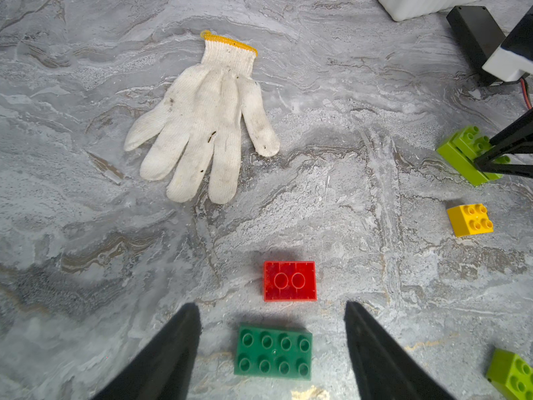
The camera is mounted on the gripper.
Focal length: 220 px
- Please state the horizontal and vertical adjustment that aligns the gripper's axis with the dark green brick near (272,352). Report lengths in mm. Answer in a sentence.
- 1 mm left and 109 mm down should do it.
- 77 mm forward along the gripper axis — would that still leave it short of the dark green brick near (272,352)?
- no
